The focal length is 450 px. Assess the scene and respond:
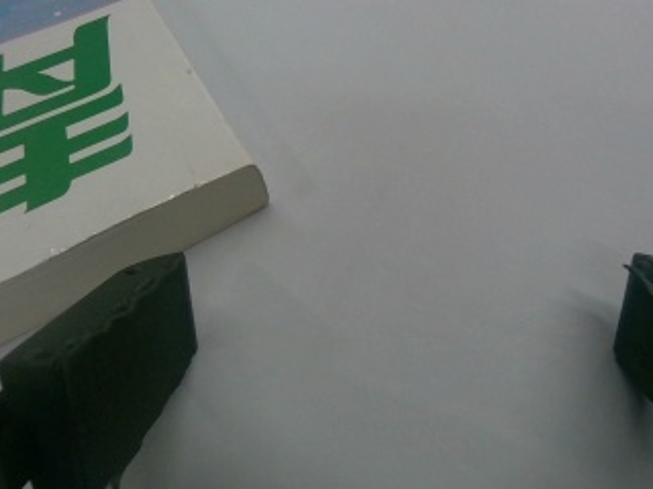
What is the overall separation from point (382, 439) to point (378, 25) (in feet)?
0.405

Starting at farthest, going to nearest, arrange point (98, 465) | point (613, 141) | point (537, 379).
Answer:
point (613, 141)
point (537, 379)
point (98, 465)

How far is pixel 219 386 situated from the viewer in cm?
9.4

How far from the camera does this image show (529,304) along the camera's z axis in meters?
0.096

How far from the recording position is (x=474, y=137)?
11.9 cm

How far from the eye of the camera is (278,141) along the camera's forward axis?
0.404 ft

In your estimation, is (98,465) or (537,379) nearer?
(98,465)

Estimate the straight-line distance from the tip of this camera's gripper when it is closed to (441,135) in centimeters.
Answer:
4.0

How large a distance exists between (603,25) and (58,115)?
0.161 meters

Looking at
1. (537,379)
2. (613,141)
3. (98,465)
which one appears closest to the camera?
(98,465)

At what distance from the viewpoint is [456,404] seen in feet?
0.289

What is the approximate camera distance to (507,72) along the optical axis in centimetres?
12.9

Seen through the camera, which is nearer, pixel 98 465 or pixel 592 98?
pixel 98 465

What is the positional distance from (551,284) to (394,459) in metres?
0.052

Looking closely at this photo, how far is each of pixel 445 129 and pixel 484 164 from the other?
0.015 meters

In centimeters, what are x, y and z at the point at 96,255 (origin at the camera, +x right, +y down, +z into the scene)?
(-4.7, 0.2, 9.6)

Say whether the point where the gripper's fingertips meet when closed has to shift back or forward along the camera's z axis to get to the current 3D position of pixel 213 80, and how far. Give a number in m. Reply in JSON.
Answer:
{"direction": "forward", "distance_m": 0.025}

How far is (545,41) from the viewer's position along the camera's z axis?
0.134m

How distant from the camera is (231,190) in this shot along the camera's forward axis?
0.334 ft

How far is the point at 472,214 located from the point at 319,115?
5.2 cm

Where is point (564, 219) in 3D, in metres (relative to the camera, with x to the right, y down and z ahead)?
(0.059, -0.006, 0.105)

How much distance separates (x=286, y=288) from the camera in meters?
0.103

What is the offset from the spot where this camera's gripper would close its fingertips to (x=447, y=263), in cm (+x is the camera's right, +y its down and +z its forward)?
(1.0, -0.2, -0.9)

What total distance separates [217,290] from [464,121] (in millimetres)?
80

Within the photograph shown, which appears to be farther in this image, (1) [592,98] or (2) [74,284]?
(1) [592,98]

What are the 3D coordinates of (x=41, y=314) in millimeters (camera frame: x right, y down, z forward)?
(-61, 15, 100)

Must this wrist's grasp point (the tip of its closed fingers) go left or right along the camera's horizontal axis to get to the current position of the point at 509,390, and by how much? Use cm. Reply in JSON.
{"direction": "right", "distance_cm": 1.9}
